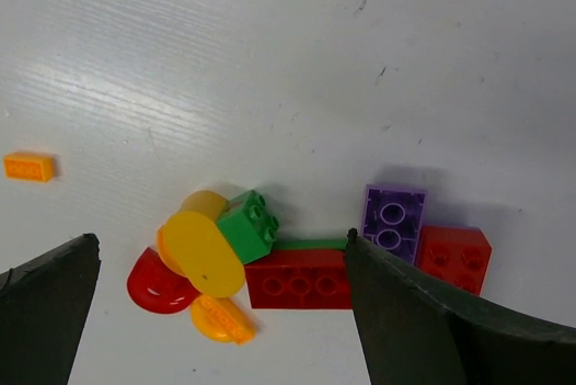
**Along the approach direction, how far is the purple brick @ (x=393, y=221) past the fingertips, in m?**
Around 0.060 m forward.

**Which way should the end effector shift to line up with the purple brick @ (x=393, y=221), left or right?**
right

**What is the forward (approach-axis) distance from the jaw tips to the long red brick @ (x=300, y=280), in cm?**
About 4.4 cm, forward only.

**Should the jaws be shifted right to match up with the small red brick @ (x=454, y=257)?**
Yep.

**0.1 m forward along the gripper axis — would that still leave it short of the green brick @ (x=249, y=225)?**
Nope.

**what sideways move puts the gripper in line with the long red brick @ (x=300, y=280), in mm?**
44 mm to the right, more or less.

